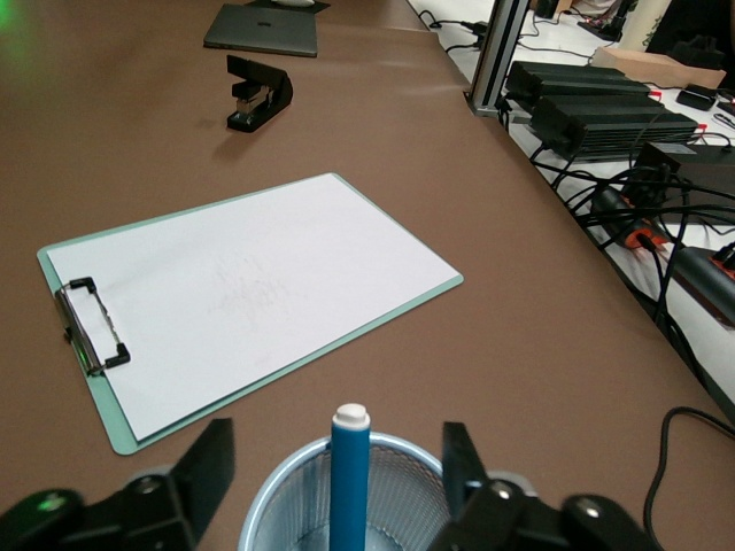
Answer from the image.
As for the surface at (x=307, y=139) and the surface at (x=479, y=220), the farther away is the surface at (x=307, y=139).
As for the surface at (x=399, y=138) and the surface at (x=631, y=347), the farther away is the surface at (x=399, y=138).
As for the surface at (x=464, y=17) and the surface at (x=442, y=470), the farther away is the surface at (x=464, y=17).
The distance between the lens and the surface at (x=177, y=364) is 12.2 inches.
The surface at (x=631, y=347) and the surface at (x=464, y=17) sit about 51.2 inches from each other.
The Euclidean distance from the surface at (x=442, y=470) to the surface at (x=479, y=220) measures 15.6 inches.
